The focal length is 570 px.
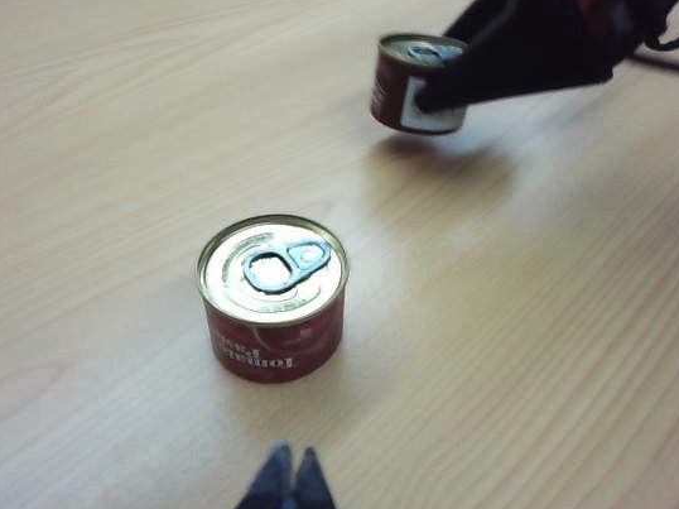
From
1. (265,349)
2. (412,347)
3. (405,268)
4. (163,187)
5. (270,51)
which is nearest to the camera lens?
(265,349)

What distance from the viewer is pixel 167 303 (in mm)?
249

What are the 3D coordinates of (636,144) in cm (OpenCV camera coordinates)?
(18.0, -6.7, 34.3)

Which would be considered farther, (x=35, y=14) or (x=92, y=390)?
(x=35, y=14)

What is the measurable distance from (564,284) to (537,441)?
0.082m

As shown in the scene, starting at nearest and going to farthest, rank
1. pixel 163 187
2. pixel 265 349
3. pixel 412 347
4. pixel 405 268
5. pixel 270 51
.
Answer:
pixel 265 349
pixel 412 347
pixel 405 268
pixel 163 187
pixel 270 51

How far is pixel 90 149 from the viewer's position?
325 mm

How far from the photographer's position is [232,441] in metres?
0.206

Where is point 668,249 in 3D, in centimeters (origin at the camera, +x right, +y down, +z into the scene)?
(16.1, -0.3, 27.9)

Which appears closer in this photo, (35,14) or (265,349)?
(265,349)

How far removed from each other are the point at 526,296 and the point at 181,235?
0.164 m

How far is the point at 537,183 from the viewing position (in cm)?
31.4

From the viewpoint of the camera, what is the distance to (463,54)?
0.857 feet

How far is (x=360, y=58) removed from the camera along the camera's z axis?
0.413 meters

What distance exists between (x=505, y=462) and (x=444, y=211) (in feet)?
0.437

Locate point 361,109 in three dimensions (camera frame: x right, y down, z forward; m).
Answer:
(0.014, -0.093, 0.364)

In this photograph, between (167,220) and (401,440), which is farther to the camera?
(167,220)

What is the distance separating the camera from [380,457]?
7.96 inches

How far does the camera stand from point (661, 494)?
195 millimetres

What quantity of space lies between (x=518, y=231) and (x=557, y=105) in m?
0.135

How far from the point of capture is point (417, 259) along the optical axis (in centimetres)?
27.1

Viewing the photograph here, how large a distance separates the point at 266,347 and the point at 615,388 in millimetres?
136

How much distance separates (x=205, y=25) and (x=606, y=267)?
34.1cm
